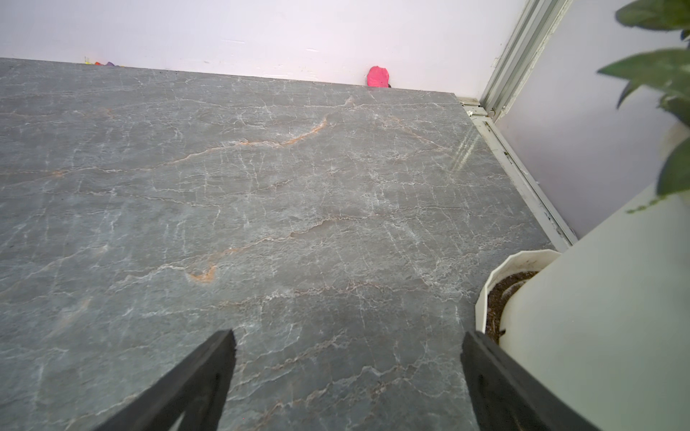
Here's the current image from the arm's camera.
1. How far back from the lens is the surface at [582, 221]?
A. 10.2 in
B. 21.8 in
A
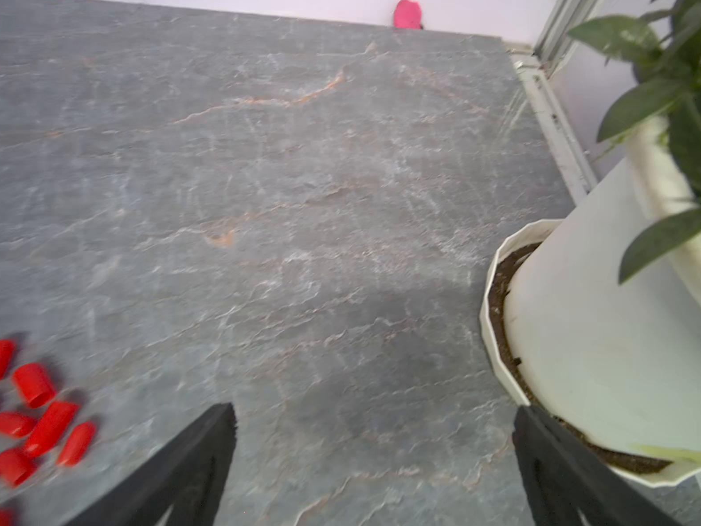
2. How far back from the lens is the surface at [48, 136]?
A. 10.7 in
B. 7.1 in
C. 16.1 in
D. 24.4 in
A
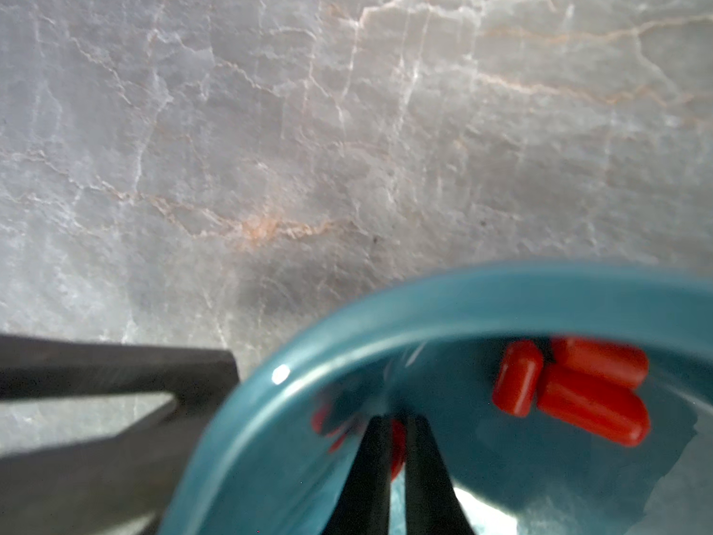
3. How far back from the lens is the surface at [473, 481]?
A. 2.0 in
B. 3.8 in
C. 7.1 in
B
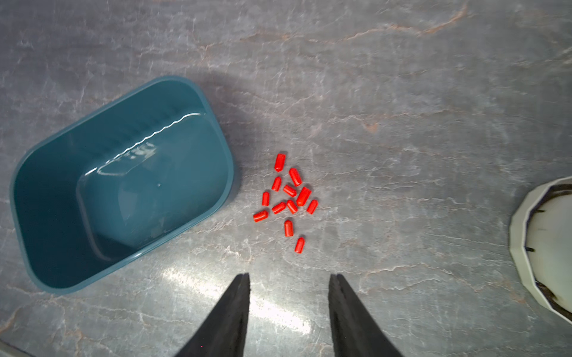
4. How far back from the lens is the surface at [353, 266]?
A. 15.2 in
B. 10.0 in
B
